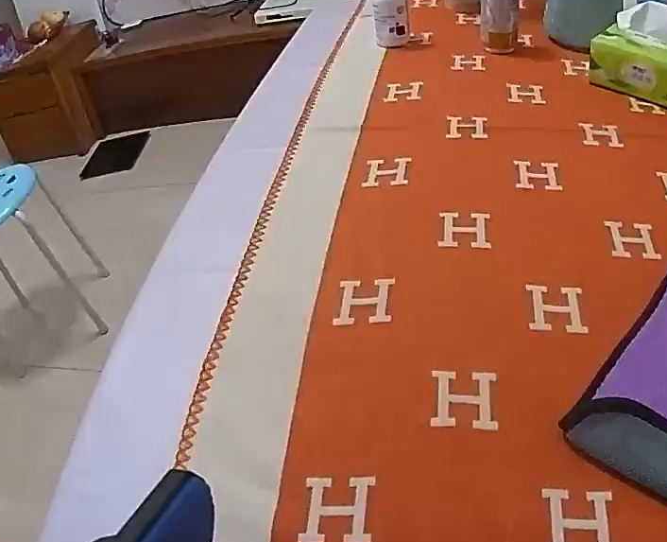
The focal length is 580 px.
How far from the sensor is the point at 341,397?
1.300ft

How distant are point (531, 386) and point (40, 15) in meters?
2.831

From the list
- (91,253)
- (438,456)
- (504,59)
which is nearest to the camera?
(438,456)

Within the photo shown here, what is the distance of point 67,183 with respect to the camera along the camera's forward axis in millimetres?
2195

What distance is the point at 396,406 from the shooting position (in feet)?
1.258

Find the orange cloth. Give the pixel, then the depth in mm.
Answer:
[454,428], 363 mm

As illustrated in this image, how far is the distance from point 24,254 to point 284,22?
4.101ft

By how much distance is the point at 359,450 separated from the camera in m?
0.365

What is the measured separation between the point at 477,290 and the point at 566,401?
0.119m

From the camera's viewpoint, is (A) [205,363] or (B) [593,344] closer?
(B) [593,344]

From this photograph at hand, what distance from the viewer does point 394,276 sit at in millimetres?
471

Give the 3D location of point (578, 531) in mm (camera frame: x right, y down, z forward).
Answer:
(140, 153, 295)

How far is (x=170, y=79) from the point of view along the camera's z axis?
219.3 centimetres

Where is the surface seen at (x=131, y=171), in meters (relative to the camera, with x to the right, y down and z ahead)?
(-0.789, -0.383, 2.137)

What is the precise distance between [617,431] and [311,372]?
0.216 metres

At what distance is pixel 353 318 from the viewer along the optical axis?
446 millimetres

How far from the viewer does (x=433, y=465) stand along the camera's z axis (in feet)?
1.138

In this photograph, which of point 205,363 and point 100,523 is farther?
point 205,363
